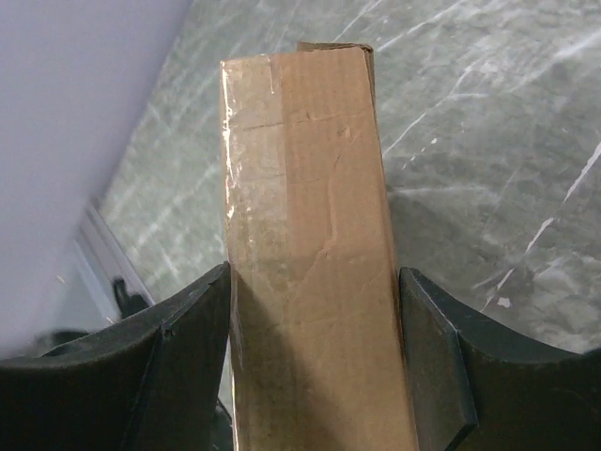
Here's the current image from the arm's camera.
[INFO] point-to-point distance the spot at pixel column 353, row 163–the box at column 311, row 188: 1.8 centimeters.
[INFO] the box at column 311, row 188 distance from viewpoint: 14.5 centimeters.
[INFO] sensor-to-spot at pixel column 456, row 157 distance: 29.1 centimeters.
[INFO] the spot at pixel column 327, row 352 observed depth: 13.1 centimeters.
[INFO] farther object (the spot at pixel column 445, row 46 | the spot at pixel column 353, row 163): The spot at pixel column 445, row 46.
